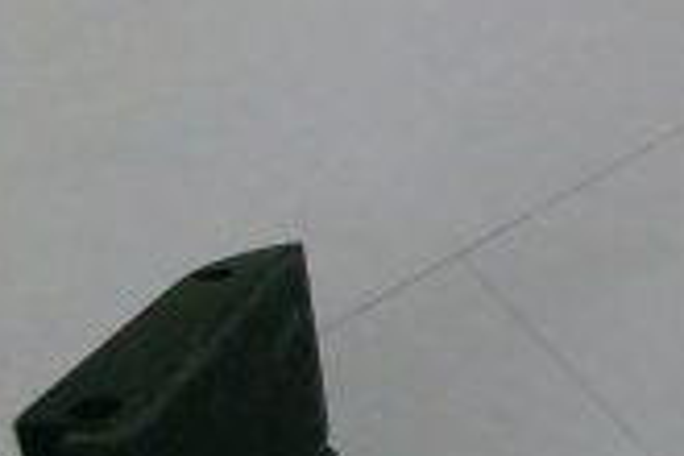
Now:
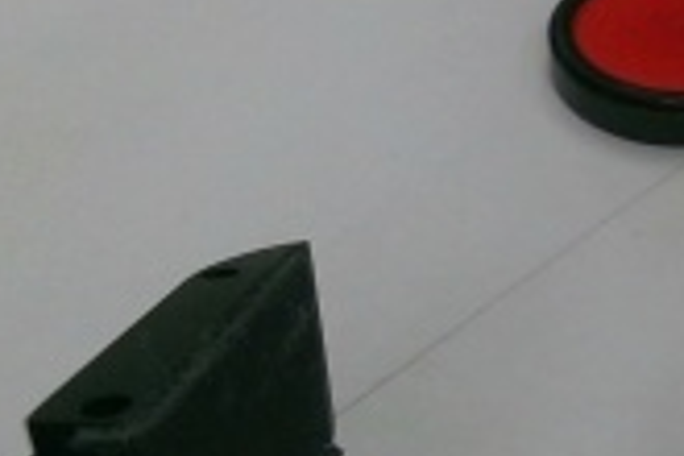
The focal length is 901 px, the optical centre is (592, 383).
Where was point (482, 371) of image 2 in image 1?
[646, 204]
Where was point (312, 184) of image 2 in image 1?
[473, 18]
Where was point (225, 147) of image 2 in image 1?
out of view
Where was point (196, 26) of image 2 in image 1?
out of view
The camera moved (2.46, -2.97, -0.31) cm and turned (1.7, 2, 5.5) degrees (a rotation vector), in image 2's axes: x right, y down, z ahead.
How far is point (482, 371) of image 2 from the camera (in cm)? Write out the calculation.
Match in image 1: (646, 204)
Lens distortion: small
Without the rotation = (646, 204) rotated by (-1.7, -2, -5.5) degrees = (598, 229)
Parallax in y = 229 - 371 = -142 px
Pixels from centre = 229 - 383 = -154 px
Depth = (focal length * move down - pixels from centre * move ahead) / parallax = (901 * (-2.97) - (-154) * (-0.31)) / (-142) = (-2675.97 - 47.74) / (-142) = -2723.71 / (-142) = 19.2 cm
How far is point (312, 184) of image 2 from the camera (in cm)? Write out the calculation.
Match in image 1: (473, 18)
Lens distortion: small
Without the rotation = (473, 18) rotated by (-1.7, -2, -5.5) degrees = (409, 61)
Parallax in y = 61 - 184 = -123 px
Pixels from centre = 61 - 383 = -322 px
Depth = (focal length * move down - pixels from centre * move ahead) / parallax = (901 * (-2.97) - (-322) * (-0.31)) / (-123) = (-2675.97 - 99.82) / (-123) = -2775.79 / (-123) = 22.6 cm
